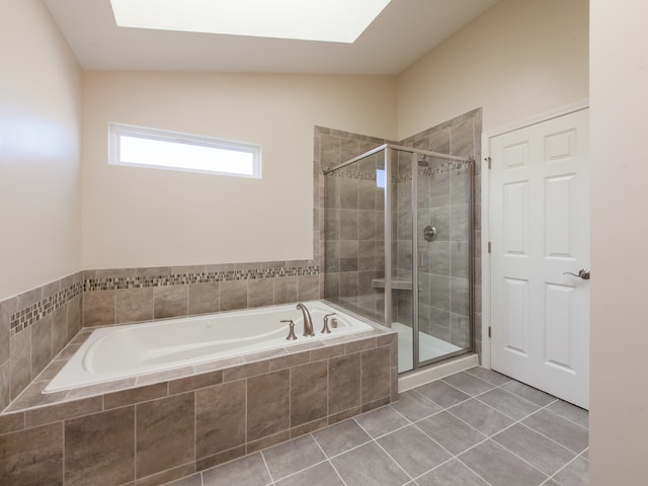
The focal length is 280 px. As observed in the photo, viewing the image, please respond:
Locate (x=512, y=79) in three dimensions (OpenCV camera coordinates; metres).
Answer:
(1.50, -1.30, 2.23)

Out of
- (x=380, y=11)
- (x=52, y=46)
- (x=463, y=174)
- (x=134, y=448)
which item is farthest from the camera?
(x=463, y=174)

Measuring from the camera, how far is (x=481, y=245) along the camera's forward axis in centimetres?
248

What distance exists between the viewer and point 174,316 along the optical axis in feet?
7.55

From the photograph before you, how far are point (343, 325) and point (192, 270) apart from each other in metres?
1.34

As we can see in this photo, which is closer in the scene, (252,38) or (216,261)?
(252,38)

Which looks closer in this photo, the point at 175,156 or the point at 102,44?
the point at 102,44

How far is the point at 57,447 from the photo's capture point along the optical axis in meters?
1.16

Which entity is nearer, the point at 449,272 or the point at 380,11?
the point at 380,11

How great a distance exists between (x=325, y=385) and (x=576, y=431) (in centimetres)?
150

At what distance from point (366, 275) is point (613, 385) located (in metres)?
2.06

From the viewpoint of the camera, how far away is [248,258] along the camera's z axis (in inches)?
102

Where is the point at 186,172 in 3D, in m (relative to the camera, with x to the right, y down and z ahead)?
(-1.14, -0.59, 2.34)

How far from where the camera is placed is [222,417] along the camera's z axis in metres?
1.45

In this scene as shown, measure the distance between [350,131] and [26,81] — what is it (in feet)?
8.10

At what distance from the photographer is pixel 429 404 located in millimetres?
1950

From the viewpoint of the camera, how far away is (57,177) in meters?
1.67

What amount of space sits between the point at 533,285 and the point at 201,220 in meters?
2.70

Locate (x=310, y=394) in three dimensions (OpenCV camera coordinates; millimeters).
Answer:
(-82, 904, 1679)

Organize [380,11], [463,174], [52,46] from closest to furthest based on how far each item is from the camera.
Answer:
1. [52,46]
2. [380,11]
3. [463,174]

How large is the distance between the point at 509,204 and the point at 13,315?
10.3 ft

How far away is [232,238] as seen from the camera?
2.51 meters

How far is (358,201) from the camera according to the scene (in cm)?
284
